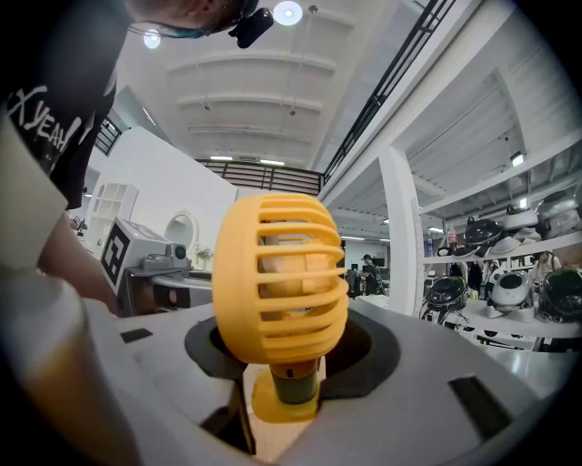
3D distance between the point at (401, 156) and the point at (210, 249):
2.59 m
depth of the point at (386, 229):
5.02 m
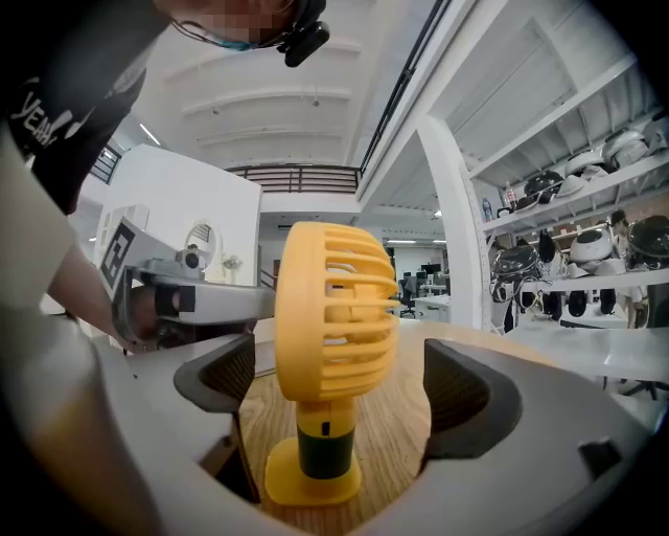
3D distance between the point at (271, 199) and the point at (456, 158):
3.51 m
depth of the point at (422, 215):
3.83 m
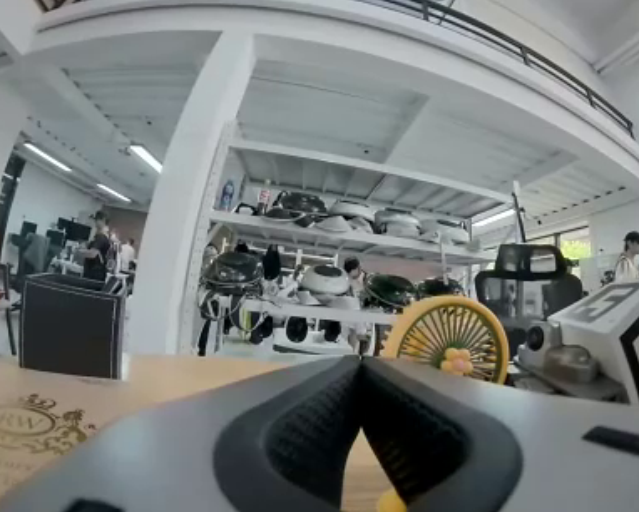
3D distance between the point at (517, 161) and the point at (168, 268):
3.68 m
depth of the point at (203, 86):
1.24 m
